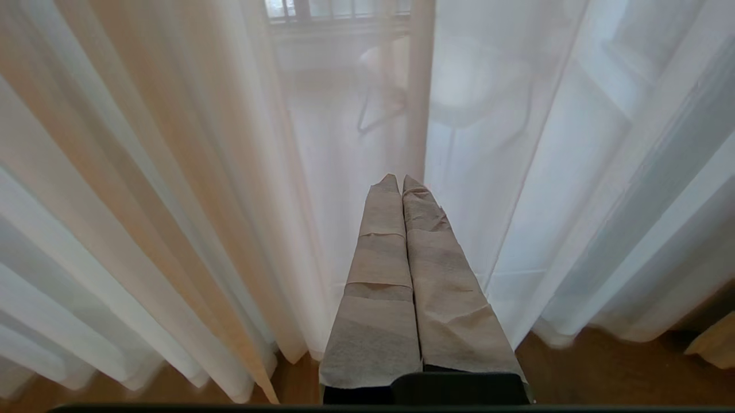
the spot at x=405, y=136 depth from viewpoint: 23.0 inches
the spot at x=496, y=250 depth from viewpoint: 31.8 inches
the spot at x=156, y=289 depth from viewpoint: 27.2 inches
